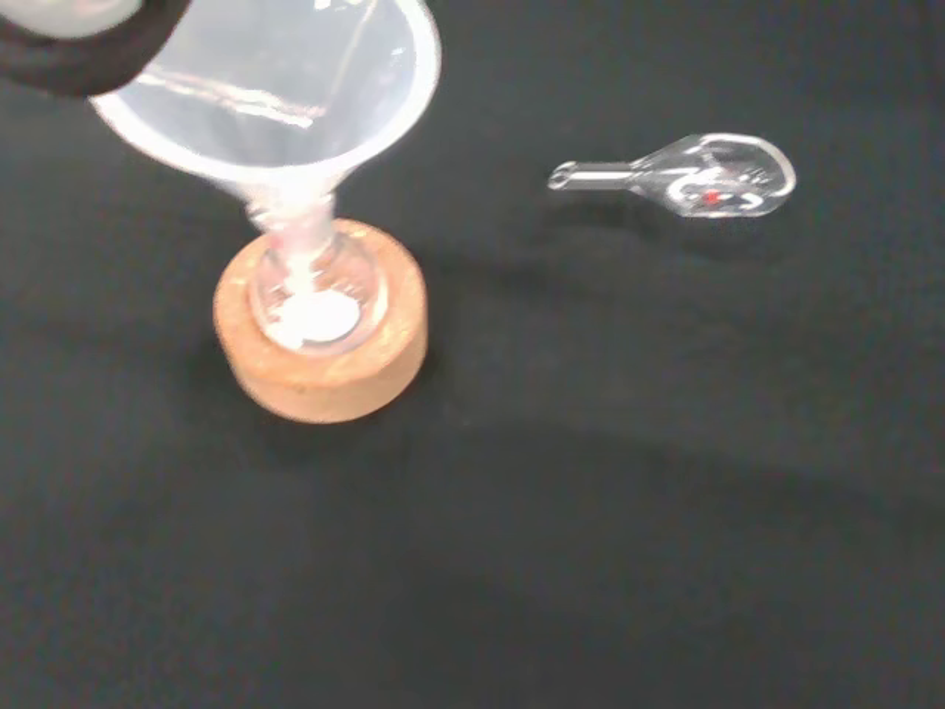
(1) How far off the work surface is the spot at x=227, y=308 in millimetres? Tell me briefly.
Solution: The spot at x=227, y=308 is 31 millimeters above the work surface.
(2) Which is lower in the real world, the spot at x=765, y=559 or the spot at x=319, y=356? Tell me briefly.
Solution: The one that's lower is the spot at x=765, y=559.
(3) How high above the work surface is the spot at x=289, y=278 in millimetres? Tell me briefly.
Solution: Measured up from the work surface, the spot at x=289, y=278 is at 54 millimeters.
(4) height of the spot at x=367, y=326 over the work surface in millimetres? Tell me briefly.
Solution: The spot at x=367, y=326 is 33 millimeters above the work surface.
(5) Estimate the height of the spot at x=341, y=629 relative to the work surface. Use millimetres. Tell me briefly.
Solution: Measured up from the work surface, the spot at x=341, y=629 is at 0 millimeters.
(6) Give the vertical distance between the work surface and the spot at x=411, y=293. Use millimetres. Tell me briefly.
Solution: Relative to the work surface, the height of the spot at x=411, y=293 is 30 millimeters.
